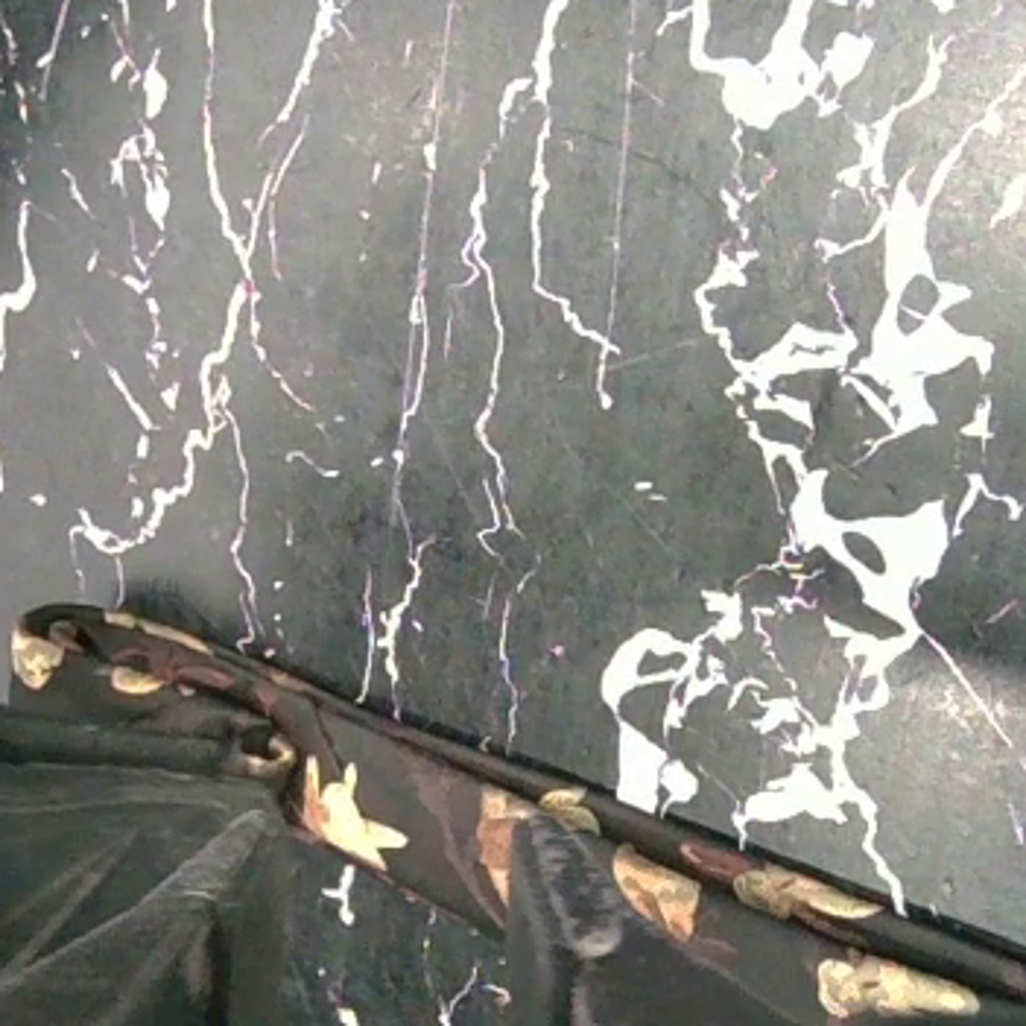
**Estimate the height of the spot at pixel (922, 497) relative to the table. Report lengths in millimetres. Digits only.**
0

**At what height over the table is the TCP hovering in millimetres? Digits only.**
115

